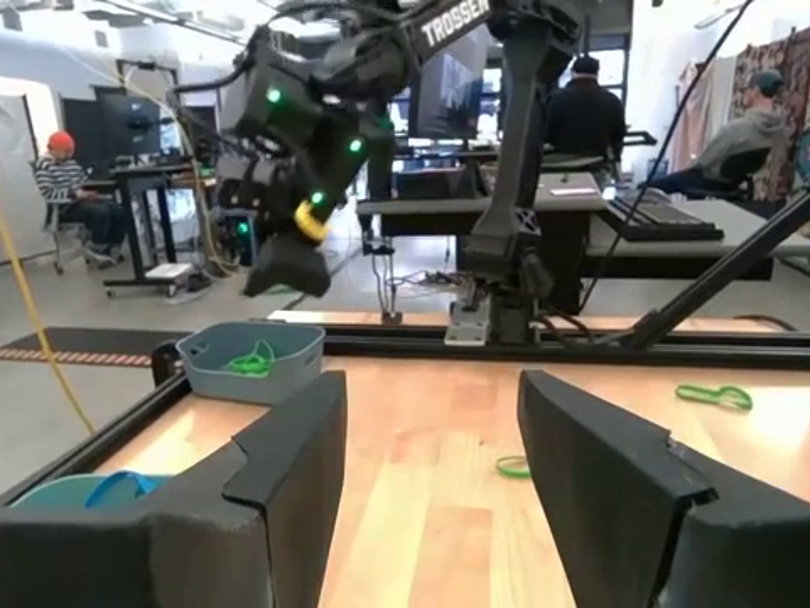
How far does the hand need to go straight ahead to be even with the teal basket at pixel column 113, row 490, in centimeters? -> 19.7 centimeters
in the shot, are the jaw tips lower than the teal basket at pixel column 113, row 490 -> no
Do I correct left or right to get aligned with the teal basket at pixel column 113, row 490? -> left
